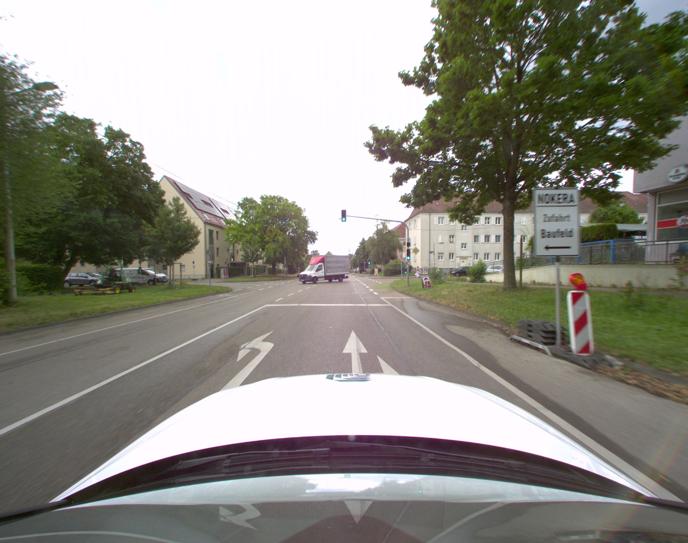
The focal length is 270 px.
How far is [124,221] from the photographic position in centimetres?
2027

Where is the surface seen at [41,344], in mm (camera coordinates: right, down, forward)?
(-6821, 1618, 6121)

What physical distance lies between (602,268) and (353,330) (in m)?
12.0

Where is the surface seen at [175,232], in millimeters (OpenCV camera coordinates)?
(-12336, -2836, 19860)

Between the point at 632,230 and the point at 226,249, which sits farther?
the point at 226,249

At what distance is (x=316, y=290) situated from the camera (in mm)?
20484

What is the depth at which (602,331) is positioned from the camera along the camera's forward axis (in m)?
5.03

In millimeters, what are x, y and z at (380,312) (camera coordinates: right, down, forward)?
(1371, 1502, 9954)

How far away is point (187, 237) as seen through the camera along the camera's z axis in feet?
64.6

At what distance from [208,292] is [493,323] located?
16.8 metres

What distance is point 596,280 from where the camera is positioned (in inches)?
467

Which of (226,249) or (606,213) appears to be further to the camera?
(226,249)

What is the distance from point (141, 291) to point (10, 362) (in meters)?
15.6

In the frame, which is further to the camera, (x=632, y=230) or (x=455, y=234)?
(x=455, y=234)

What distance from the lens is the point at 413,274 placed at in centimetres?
4268

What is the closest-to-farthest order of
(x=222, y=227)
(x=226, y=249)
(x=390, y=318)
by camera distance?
(x=390, y=318), (x=222, y=227), (x=226, y=249)

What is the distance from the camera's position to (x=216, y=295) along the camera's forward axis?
59.1 ft

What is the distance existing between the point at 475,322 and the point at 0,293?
1585cm

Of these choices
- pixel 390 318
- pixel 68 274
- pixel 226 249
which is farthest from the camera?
pixel 226 249

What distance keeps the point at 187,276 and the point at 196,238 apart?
79.2ft

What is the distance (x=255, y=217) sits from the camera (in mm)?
42975

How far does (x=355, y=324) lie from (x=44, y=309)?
36.6 feet

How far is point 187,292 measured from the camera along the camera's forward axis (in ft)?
56.7
